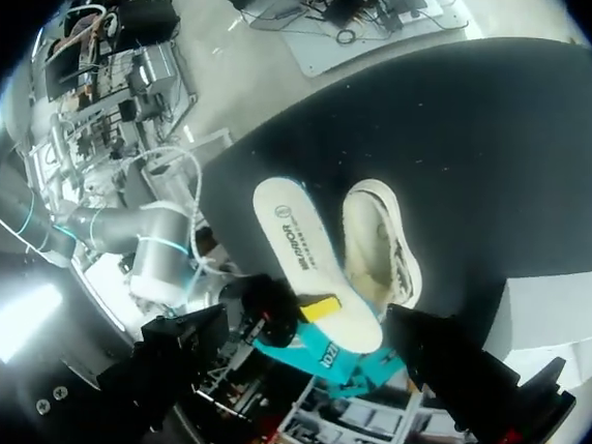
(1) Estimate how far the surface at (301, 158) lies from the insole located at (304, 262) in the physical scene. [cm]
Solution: 21 centimeters
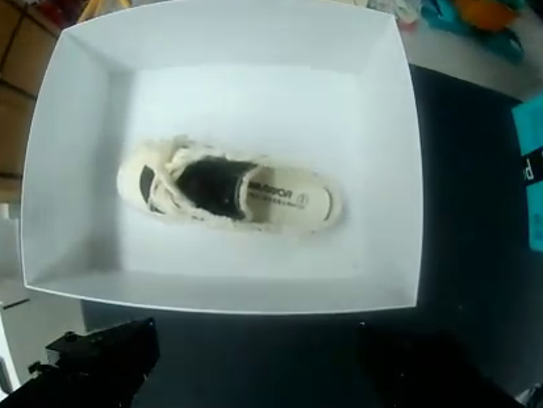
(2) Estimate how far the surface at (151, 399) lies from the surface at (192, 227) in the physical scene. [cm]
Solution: 28 centimeters
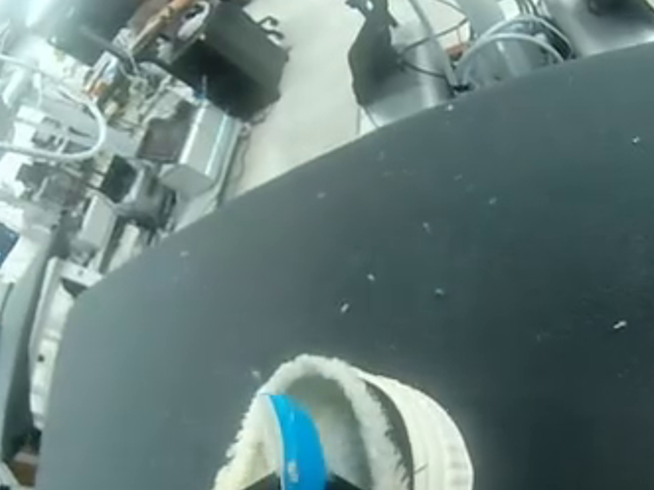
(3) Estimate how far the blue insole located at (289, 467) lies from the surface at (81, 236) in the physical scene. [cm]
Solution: 320 centimeters
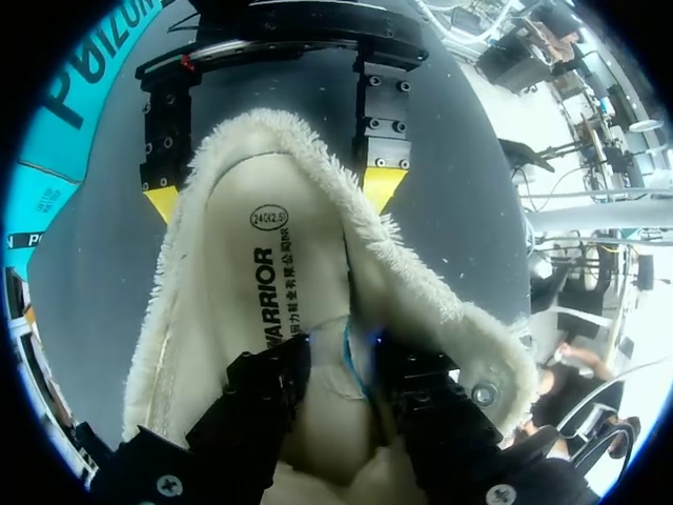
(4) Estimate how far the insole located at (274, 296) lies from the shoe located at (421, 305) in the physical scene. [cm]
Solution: 7 centimeters
